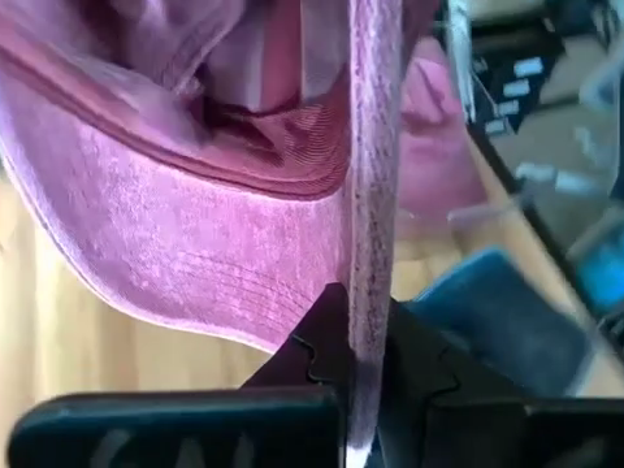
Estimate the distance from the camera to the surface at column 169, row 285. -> 17 cm
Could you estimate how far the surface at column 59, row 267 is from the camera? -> 45 cm
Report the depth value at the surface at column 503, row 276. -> 41 cm
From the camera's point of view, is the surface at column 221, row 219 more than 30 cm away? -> No
